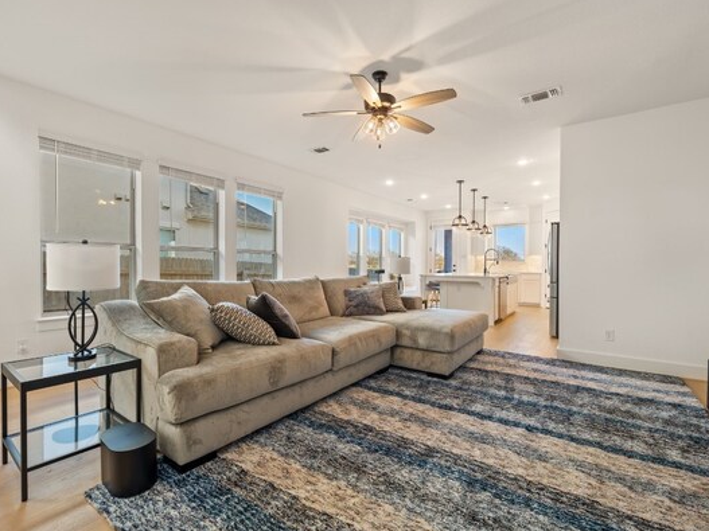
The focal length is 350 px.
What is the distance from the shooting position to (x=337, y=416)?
8.20ft

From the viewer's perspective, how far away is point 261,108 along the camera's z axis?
12.1 ft

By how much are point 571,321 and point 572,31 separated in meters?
3.03

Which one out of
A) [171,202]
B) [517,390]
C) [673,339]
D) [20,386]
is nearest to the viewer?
[20,386]

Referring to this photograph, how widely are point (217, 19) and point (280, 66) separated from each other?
2.03 feet

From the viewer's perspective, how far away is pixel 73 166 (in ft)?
11.9

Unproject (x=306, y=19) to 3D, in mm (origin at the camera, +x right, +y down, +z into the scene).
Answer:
(-321, -1630, 2331)

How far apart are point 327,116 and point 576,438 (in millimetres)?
3615

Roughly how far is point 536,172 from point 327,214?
3.81 m

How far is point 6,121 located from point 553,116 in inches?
210

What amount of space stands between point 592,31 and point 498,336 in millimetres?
4060

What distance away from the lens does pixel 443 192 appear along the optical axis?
788cm

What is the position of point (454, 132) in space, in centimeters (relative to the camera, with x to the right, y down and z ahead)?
(121, -162, 427)

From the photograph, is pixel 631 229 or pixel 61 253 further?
pixel 631 229

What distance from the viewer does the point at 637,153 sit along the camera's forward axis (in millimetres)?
3773

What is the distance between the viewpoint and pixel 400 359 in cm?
353

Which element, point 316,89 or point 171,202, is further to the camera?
point 171,202

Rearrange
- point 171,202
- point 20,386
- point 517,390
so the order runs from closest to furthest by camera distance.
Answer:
point 20,386, point 517,390, point 171,202

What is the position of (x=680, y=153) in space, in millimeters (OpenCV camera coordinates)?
(3323, -1137, 3583)

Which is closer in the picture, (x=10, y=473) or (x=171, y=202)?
(x=10, y=473)

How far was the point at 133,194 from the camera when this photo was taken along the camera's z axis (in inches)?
161

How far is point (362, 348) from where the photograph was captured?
119 inches

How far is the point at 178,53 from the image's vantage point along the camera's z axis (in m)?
2.74
